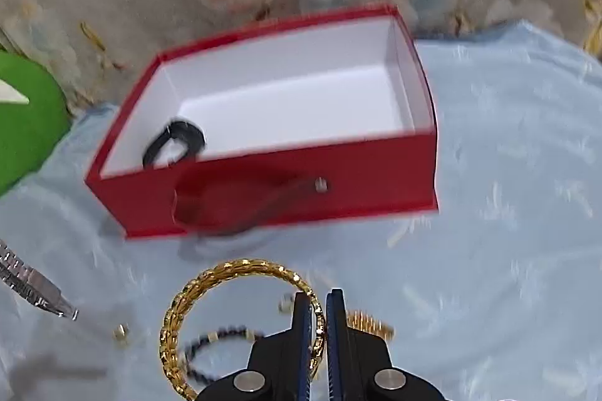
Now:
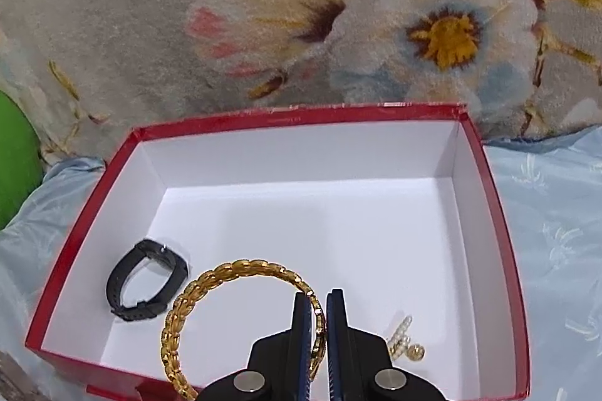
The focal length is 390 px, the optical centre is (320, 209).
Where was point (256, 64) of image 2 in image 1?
[246, 2]
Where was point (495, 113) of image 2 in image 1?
[430, 19]
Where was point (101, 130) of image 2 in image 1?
[124, 75]
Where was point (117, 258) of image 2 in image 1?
[148, 142]
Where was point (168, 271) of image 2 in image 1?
[188, 145]
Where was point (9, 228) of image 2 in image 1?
[45, 166]
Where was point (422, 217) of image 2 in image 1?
[376, 88]
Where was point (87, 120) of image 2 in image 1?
[111, 68]
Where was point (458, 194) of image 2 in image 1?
[401, 70]
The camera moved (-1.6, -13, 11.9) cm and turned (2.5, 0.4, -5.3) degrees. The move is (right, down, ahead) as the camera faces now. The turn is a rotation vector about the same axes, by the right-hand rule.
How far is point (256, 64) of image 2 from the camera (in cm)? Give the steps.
Same point in image 1: (246, 2)
Lens distortion: too large to triangulate
Depth ≈ 38.8 cm
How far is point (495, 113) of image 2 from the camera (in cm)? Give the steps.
Same point in image 1: (430, 19)
Lens distortion: too large to triangulate
Depth ≈ 39.3 cm
